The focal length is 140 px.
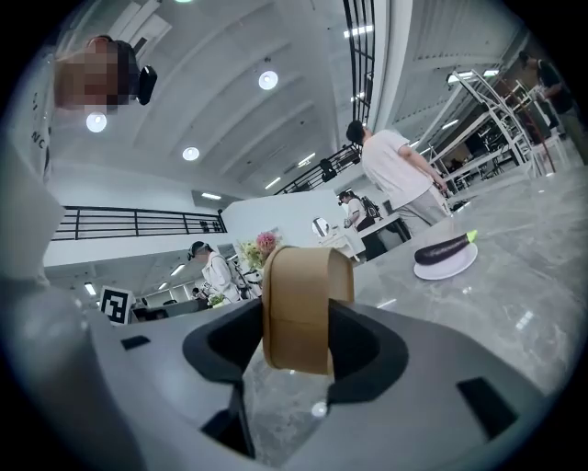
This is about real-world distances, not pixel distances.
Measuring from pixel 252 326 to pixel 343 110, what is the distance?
5730mm

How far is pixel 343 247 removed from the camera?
3236 millimetres

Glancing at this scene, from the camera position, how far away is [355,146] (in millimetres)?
4238

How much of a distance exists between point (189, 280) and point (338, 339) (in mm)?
6933

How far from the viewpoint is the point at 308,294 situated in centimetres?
8.6

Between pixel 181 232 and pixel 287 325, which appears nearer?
pixel 287 325

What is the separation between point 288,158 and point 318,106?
8.174 feet

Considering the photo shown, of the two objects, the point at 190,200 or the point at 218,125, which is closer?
the point at 218,125

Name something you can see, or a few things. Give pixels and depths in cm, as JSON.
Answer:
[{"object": "flowers", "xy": [265, 242], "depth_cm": 46.6}]

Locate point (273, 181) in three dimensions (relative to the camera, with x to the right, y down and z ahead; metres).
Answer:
(-0.994, -2.577, 6.472)

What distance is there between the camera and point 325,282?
86mm

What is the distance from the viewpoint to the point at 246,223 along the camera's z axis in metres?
4.197

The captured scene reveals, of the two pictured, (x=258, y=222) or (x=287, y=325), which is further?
(x=258, y=222)

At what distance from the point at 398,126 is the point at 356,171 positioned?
192.7 centimetres

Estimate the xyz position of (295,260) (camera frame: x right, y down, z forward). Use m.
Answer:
(0.001, 0.018, 0.096)

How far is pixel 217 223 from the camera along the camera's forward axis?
4488 mm

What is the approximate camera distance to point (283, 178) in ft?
20.397

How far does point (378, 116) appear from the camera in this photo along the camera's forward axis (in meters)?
2.028
